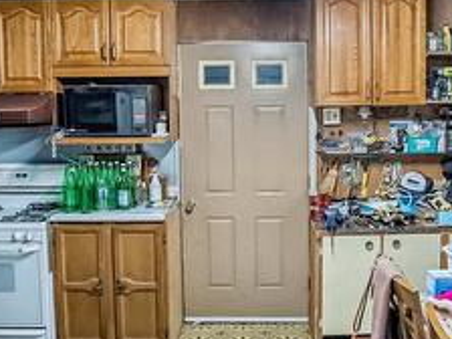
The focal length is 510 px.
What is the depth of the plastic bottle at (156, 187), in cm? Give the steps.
Opposite edges: (156, 172), (155, 206)
Actual size ~ 24.6 cm
Size in the image = sqrt((156 - 155)**2 + (206 - 172)**2) = 34 px
Depth = focal length * actual size / size in the image = 510 * 24.6 / 34 = 369.0 cm
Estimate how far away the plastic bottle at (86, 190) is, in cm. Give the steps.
Opposite edges: (86, 163), (86, 212)
Actual size ~ 33.9 cm
Size in the image = 212 - 163 = 49 px
Depth = focal length * actual size / size in the image = 510 * 33.9 / 49 = 352.8 cm
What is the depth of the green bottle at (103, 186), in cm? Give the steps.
Opposite edges: (103, 163), (103, 210)
Actual size ~ 32.9 cm
Size in the image = 210 - 163 = 47 px
Depth = focal length * actual size / size in the image = 510 * 32.9 / 47 = 357.0 cm
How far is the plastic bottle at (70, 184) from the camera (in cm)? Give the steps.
Opposite edges: (71, 163), (71, 211)
Actual size ~ 33.7 cm
Size in the image = 211 - 163 = 48 px
Depth = focal length * actual size / size in the image = 510 * 33.7 / 48 = 358.1 cm
